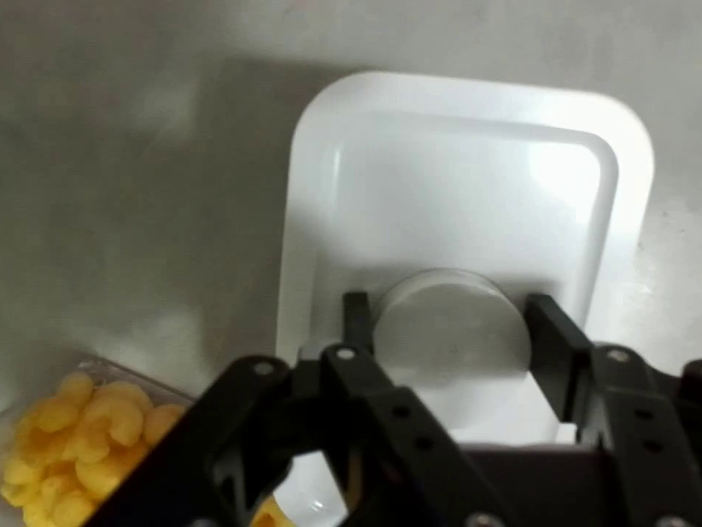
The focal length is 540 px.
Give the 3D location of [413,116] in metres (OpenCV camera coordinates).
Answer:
(0.018, -0.042, 0.154)

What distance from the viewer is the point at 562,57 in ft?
0.859

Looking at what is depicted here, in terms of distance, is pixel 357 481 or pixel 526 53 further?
pixel 526 53

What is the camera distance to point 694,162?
0.878 ft

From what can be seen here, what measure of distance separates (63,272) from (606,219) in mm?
261

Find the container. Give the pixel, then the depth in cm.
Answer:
(83,440), 24.7 cm

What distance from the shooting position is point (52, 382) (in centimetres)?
29.6

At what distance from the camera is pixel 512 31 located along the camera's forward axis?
26.1 centimetres

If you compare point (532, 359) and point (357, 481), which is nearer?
point (357, 481)

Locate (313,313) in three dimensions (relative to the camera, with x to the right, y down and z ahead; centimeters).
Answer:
(-1.2, 1.6, 17.2)

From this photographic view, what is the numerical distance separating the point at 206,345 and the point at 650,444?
240mm

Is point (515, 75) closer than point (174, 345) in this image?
Yes

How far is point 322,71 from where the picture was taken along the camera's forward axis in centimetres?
26.6

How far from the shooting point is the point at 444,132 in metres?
0.157

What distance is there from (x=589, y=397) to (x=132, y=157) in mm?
241

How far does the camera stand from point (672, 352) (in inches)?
11.11

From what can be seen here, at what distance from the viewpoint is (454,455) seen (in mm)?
85

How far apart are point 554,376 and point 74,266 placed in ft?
0.813

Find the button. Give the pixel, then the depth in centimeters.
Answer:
(453, 332), 15.9 centimeters
